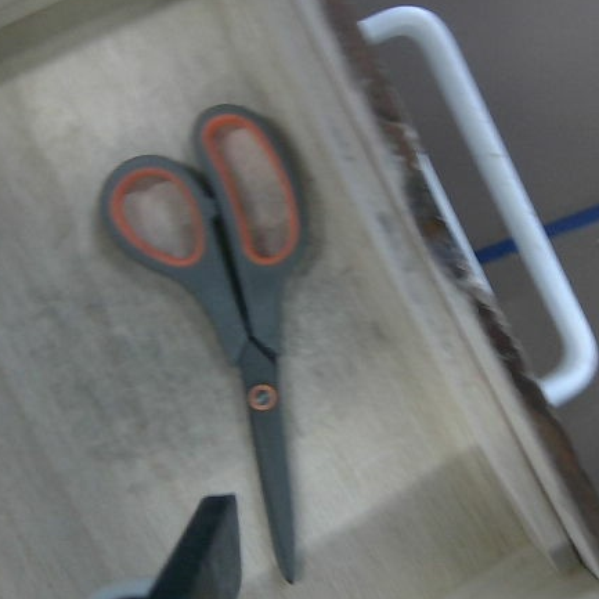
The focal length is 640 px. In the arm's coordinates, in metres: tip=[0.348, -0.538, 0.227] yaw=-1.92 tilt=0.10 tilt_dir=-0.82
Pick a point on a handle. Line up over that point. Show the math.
Handle: at (414, 24)
Where the gripper would land: (399, 402)
Error right in the image ≈ 0.006 m
Error up in the image ≈ 0.148 m
Image right, in the arm's axes = (cos(yaw), sin(yaw)) = (cos(-1.92), sin(-1.92)) = (-0.342, -0.940)
Image up, in the arm's axes = (-sin(yaw), cos(yaw)) = (0.940, -0.342)
Move = error right × image right + error up × image up = 0.006 × (-0.342, -0.940) + 0.148 × (0.940, -0.342) = (0.137, -0.056) m
New position = tip + move = (0.348, -0.538) + (0.137, -0.056) = (0.485, -0.594) m
Length of the move = √(0.137² + (-0.056)²) = 0.148 m
Already lined up (within 0.02 m)? 0.148 ≥ 0.02, so no
